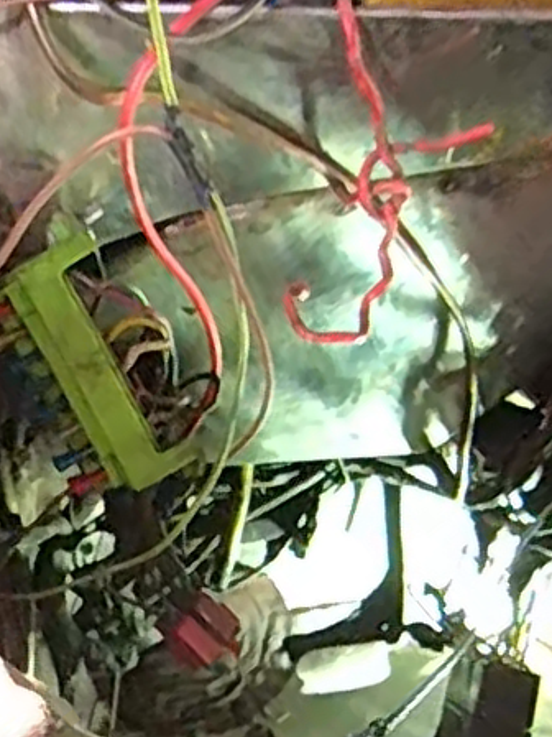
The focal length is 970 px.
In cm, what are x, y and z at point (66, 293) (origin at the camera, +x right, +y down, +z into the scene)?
(-7.3, -2.5, 33.7)

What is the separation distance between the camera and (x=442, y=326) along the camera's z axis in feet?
1.52

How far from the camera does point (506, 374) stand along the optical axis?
499 millimetres

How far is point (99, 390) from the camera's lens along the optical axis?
342 mm

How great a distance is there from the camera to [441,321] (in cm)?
45.8

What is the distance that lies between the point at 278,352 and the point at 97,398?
134 mm

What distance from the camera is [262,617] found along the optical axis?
83.2 cm

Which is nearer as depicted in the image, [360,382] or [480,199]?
[480,199]

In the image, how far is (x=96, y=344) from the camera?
0.34 meters

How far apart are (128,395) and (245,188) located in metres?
0.09

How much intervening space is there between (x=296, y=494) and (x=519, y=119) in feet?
0.98

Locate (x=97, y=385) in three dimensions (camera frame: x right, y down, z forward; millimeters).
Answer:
(-63, 7, 342)

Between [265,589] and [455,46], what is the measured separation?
59.0 cm

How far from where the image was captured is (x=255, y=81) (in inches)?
12.91

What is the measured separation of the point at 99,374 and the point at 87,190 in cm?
7.5

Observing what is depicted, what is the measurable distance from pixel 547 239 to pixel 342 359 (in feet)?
0.34

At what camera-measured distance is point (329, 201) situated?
1.288 feet

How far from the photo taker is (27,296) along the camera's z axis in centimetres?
33.4

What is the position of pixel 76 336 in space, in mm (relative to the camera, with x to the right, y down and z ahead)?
(-70, -11, 339)
